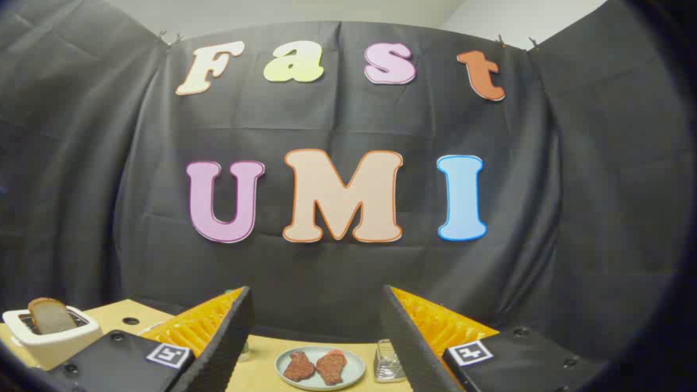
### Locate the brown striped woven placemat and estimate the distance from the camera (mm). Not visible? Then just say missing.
missing

